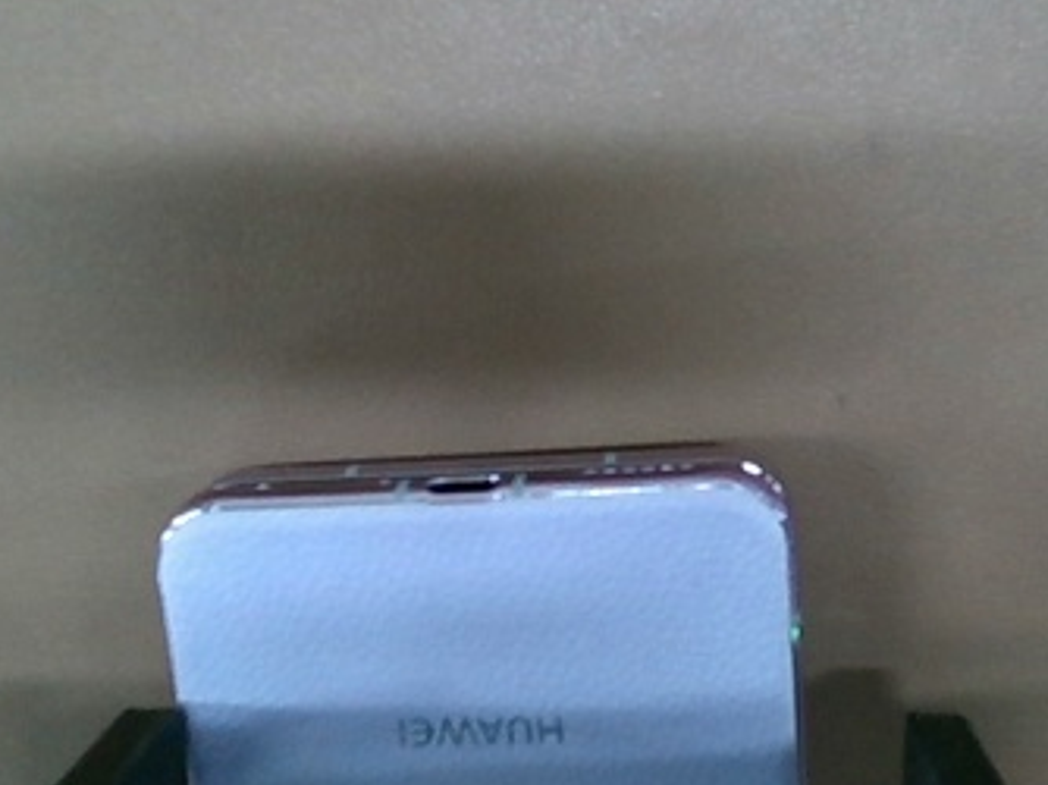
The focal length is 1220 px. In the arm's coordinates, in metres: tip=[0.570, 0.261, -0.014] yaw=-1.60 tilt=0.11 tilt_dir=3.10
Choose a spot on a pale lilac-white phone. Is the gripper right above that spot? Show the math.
Pale lilac-white phone: pixel (484, 689)
Where the gripper would land: (548, 740)
Error right in the picture ≈ -0.006 m
Error up in the picture ≈ 0.020 m
Picture right, in the arm's axes = (cos(yaw), sin(yaw)) = (cos(-1.60), sin(-1.60)) = (-0.029, -1.000)
Picture up, in the arm's axes = (-sin(yaw), cos(yaw)) = (1.000, -0.029)
Move = error right × picture right + error up × picture up = -0.006 × (-0.029, -1.000) + 0.020 × (1.000, -0.029) = (0.020, 0.005) m
Goal = tip + move = (0.570, 0.261) + (0.020, 0.005) = (0.590, 0.266) m
Length of the move = √(0.020² + 0.005²) = 0.021 m
Lined up (within 0.02 m)? 0.021 ≥ 0.02, so no
